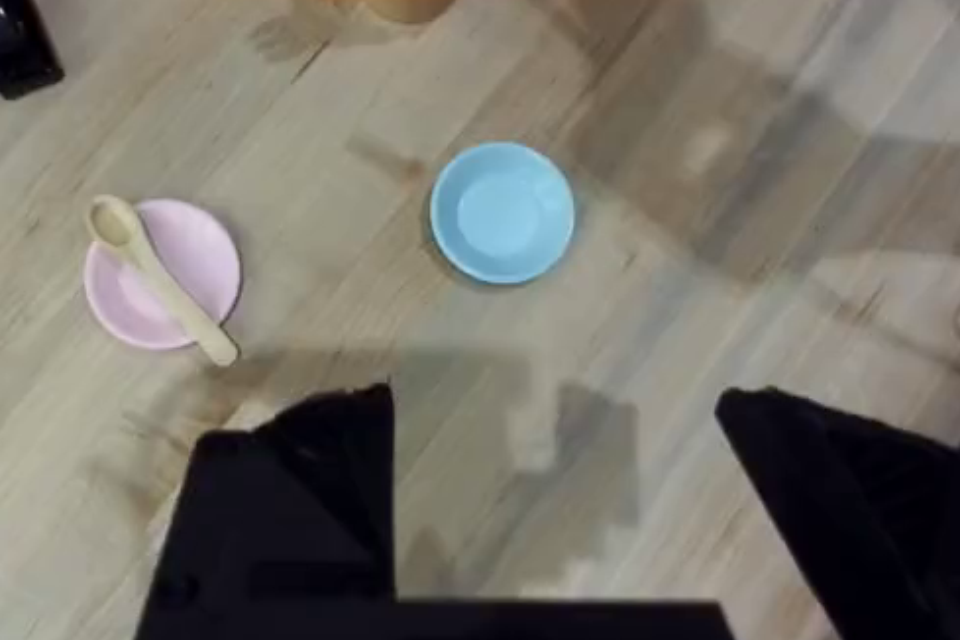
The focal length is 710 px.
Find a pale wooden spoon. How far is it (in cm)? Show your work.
Location: (165, 285)
Edges: (90, 202), (238, 350)
Size in pixels = √((238 − 90)² + (350 − 202)²) = 209 px
Physical size ≈ 10.9 cm
Depth = focal length × physical size / size in pixels = 710 × 10.9 / 209 = 37.0 cm
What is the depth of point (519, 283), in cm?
39.7
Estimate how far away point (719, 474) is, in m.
0.392
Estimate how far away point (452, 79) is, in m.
0.407
